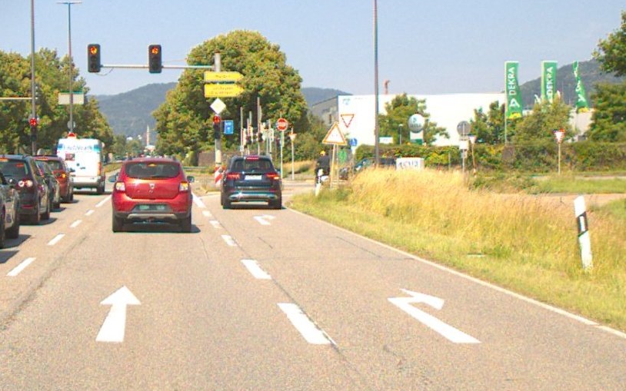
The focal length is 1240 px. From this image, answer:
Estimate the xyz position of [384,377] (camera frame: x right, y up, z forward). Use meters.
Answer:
(0.50, -1.24, 8.99)

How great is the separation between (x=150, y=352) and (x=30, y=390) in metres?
1.82

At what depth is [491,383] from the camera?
8.88 meters

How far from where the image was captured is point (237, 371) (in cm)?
917

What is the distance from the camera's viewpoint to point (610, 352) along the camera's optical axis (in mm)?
10433

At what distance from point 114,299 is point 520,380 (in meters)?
5.88

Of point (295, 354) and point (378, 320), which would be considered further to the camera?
point (378, 320)

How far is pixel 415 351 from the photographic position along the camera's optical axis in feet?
33.8

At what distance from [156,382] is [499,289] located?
7560 millimetres

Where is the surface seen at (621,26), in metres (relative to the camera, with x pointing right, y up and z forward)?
(6.56, 3.45, 27.29)

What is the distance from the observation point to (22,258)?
749 inches

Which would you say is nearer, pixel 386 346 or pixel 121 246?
pixel 386 346

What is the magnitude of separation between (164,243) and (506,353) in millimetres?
13181

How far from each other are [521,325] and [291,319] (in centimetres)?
216

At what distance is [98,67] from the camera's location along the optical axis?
63.0 meters

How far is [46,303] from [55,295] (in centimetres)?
82

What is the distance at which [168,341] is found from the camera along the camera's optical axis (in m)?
10.6

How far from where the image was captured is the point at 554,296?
14211 millimetres

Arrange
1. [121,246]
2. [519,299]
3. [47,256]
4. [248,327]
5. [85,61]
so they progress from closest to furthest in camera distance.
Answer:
[248,327] → [519,299] → [47,256] → [121,246] → [85,61]

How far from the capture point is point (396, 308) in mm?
13125

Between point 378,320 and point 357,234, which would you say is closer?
point 378,320

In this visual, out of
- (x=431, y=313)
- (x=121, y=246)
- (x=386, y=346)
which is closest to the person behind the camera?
(x=386, y=346)

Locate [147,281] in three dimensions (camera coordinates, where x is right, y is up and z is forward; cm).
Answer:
(-211, -105, 1572)
